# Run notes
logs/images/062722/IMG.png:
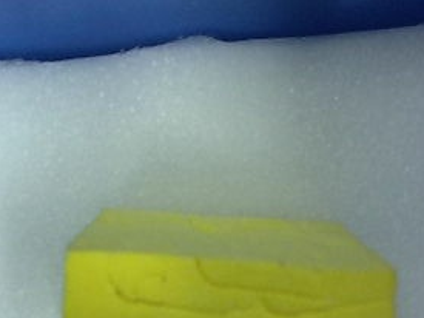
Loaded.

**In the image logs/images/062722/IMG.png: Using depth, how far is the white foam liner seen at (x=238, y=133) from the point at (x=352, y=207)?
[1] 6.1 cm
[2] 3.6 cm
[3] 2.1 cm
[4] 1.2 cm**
2

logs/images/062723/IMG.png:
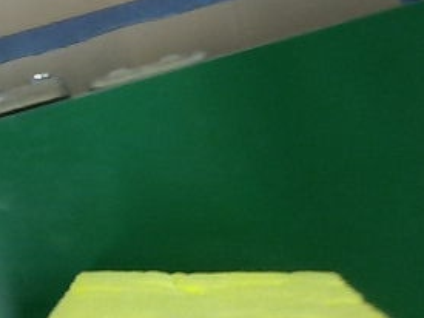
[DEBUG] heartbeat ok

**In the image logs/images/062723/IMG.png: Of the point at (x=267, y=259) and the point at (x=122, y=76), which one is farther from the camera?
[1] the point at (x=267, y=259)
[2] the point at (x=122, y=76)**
2

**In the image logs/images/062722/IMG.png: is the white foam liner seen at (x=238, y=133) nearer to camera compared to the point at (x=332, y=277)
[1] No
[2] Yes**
1

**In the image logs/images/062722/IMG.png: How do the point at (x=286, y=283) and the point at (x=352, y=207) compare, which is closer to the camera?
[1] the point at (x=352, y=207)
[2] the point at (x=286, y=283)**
2

